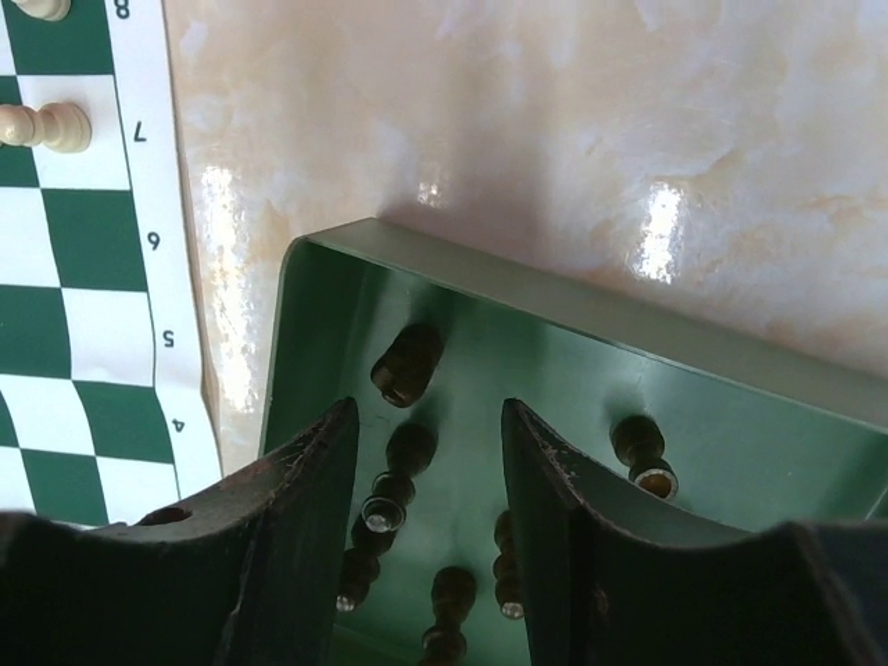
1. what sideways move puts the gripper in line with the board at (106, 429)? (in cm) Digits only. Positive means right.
-13.7
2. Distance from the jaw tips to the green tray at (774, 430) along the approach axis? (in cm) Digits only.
1.2
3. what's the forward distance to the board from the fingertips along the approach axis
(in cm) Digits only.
3.5
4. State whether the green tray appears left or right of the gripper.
right
